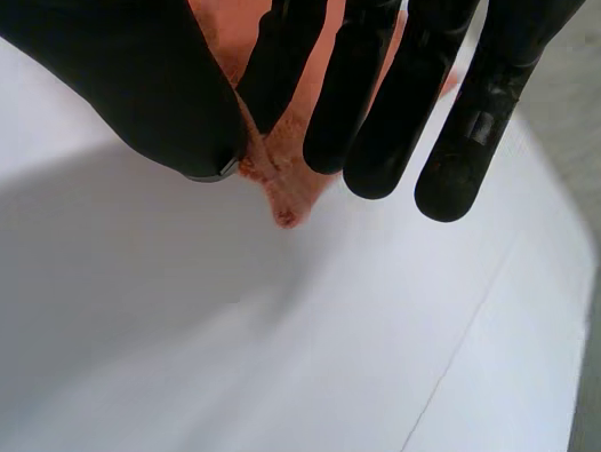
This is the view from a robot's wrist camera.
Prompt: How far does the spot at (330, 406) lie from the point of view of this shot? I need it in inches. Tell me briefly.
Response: 8.2 inches, roughly.

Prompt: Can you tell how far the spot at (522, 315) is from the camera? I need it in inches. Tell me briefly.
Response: About 14.2 inches from the camera.

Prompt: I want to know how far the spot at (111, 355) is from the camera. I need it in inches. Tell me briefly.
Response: It's about 6.2 inches away.

